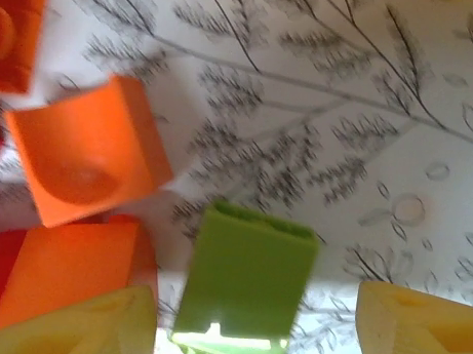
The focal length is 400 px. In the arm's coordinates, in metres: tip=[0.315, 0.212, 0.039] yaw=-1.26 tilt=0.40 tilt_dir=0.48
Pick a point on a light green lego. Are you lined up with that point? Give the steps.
Light green lego: at (243, 299)
Going straight down, the gripper lands at: (258, 284)
Offset right in the image ~ -0.004 m
Offset up in the image ~ -0.004 m
Image right, in the arm's axes = (cos(yaw), sin(yaw)) = (cos(-1.26), sin(-1.26)) = (0.306, -0.952)
Image up, in the arm's axes = (-sin(yaw), cos(yaw)) = (0.952, 0.306)
Move = offset right * image right + offset up * image up = -0.004 * (0.306, -0.952) + (-0.004) * (0.952, 0.306) = (-0.005, 0.003) m
New position = tip + move = (0.315, 0.212) + (-0.005, 0.003) = (0.310, 0.215) m
Length of the move = sqrt((-0.005)**2 + 0.003**2) = 0.006 m
Lined up (within 0.02 m)? 0.006 < 0.02, so yes
